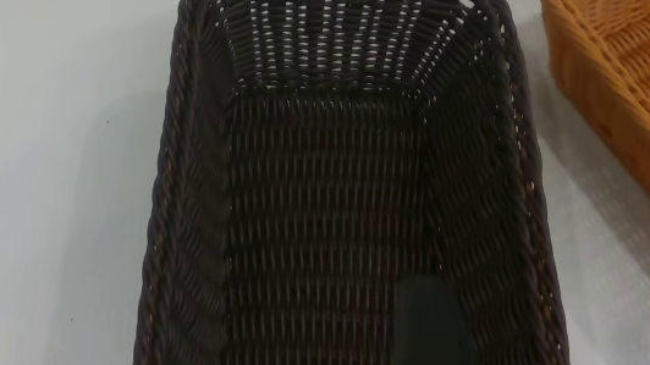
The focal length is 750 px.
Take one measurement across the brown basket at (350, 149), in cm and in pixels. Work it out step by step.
True size ~ 21.0 cm
Edges: (153, 205), (544, 205)
Size in the image = 544 - 153 = 391 px
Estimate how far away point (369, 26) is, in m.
0.51
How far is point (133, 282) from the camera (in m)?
0.49
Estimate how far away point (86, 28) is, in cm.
58.1
